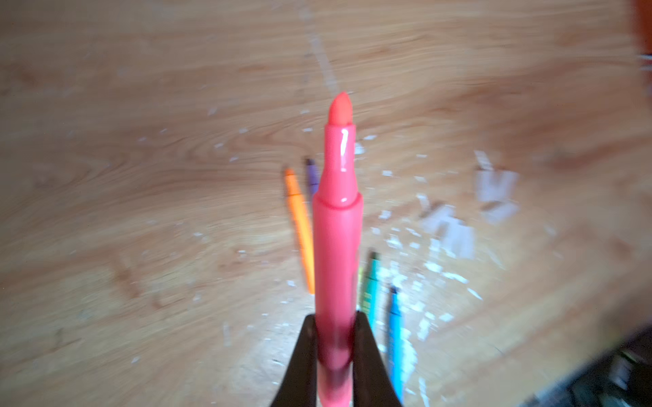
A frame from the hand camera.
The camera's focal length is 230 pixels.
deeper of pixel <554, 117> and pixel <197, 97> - pixel <554, 117>
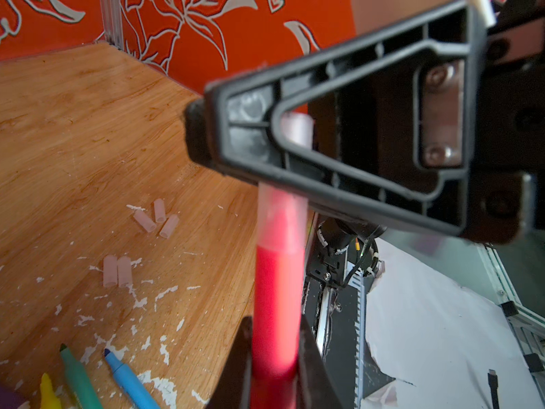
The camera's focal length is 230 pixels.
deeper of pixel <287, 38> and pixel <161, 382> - pixel <287, 38>
